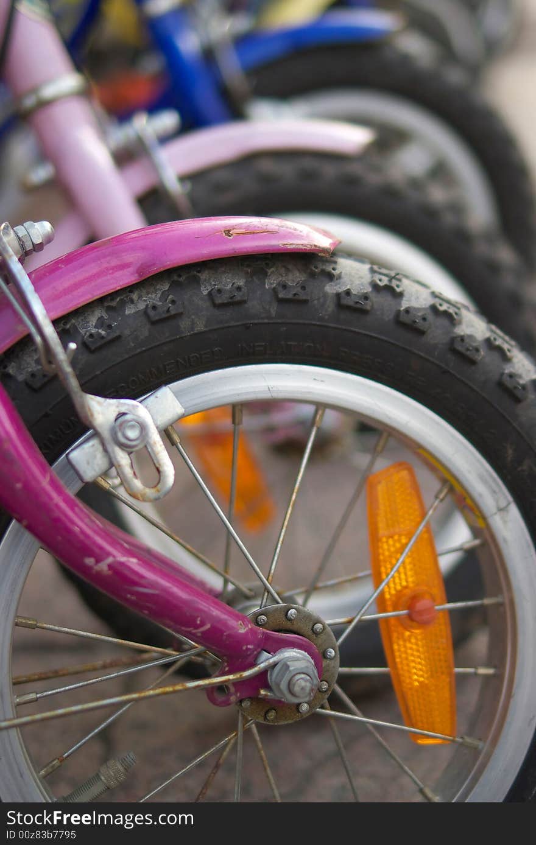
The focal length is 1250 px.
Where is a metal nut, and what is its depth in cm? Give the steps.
Pixel: (293, 677)
Edge pixels: (293, 703), (294, 652)
Size in the image = √((294 − 293)² + (703 − 652)²) = 51 px
Actual size ≈ 1.7 cm
Distance = focal length × actual size ÷ size in the image = 1250 × 1.7 ÷ 51 = 41.7 cm
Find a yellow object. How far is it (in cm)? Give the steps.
Pixel: (415, 596)
Edge pixels: (387, 467), (435, 741)
Size in the image = √((435 − 387)² + (741 − 467)²) = 278 px
Actual size ≈ 10.3 cm
Distance = focal length × actual size ÷ size in the image = 1250 × 10.3 ÷ 278 = 46.3 cm
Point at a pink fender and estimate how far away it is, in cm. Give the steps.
Pixel: (218, 154)
Edge pixels: (28, 263), (370, 129)
Size in the image = √((370 − 28)² + (263 − 129)²) = 367 px
Actual size ≈ 18.2 cm
Distance = focal length × actual size ÷ size in the image = 1250 × 18.2 ÷ 367 = 62.0 cm
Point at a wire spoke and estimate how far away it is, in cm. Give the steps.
Pixel: (294, 496)
Edge pixels: (260, 606), (320, 408)
Size in the image = √((320 − 260)² + (606 − 408)²) = 207 px
Actual size ≈ 7.4 cm
Distance = focal length × actual size ÷ size in the image = 1250 × 7.4 ÷ 207 = 44.7 cm
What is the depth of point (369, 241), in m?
0.610
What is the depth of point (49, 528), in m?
0.399
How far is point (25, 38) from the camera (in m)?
0.556
